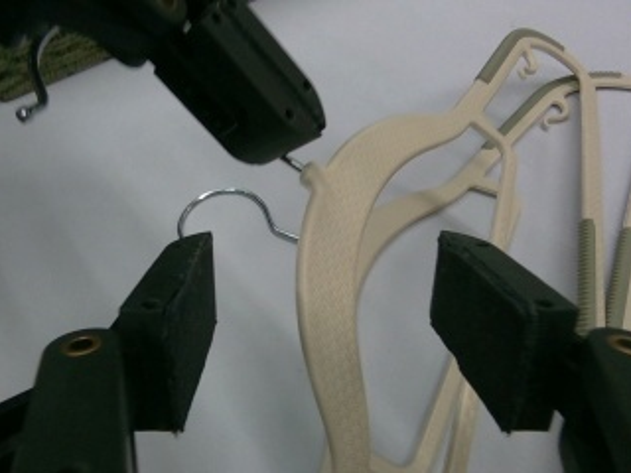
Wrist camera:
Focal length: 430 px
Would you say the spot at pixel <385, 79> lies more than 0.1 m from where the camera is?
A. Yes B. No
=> A
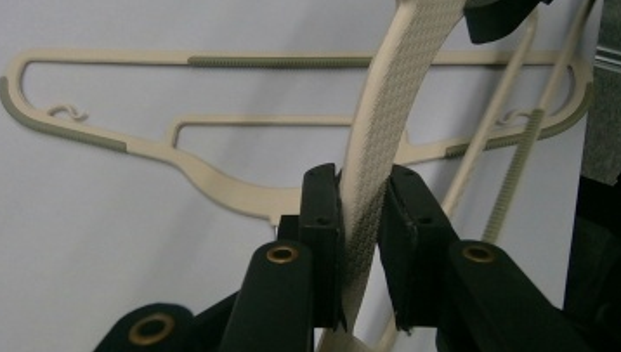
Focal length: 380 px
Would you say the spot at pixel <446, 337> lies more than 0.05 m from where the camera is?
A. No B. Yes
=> B
